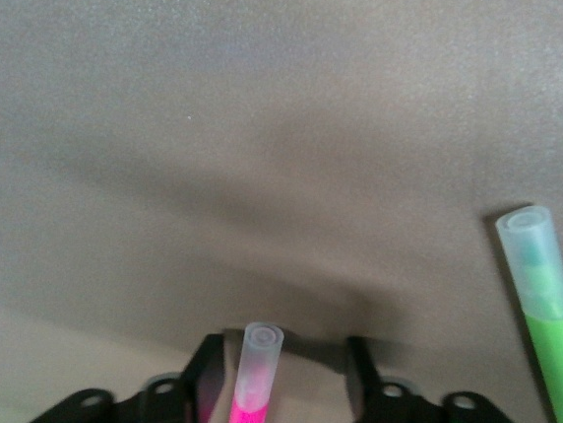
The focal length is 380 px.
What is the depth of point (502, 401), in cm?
15.2
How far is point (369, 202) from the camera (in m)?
0.127
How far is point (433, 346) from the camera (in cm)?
14.6
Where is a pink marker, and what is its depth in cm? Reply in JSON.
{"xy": [262, 337], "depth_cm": 15.2}
